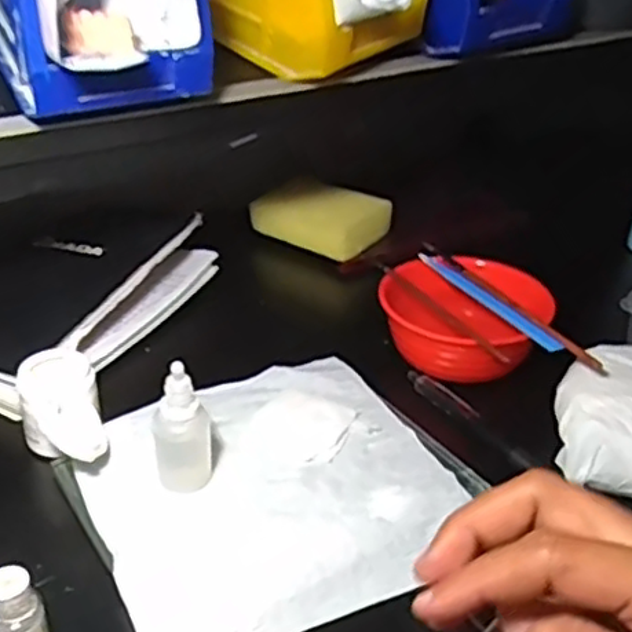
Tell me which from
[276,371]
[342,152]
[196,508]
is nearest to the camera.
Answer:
[196,508]

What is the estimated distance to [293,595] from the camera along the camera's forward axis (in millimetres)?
378

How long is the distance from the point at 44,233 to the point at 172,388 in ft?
0.891

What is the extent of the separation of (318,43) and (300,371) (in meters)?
0.203

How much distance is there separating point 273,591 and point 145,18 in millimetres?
311

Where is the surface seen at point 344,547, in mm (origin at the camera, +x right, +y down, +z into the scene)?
(14, 116, 400)

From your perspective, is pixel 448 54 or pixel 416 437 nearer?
pixel 416 437

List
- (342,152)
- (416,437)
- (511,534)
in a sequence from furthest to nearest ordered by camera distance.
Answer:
(342,152), (416,437), (511,534)

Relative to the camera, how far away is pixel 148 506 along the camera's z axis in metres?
0.420

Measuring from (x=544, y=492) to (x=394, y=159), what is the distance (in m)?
0.481

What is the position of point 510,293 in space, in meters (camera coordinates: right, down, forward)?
(0.126, -0.014, 0.535)

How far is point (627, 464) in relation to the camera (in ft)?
1.434

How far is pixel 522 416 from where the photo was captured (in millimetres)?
540

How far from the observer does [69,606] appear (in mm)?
373

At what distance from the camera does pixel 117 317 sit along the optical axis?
565mm

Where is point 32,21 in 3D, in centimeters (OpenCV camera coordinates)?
(-13.9, -14.4, 38.7)

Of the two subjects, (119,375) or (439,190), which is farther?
(439,190)

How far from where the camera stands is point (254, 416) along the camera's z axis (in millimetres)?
480

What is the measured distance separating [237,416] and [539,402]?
199mm

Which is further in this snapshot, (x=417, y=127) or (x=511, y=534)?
(x=417, y=127)

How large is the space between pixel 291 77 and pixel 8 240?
0.864 ft

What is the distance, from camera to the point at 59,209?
61.1cm

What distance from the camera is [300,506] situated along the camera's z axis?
0.423 m
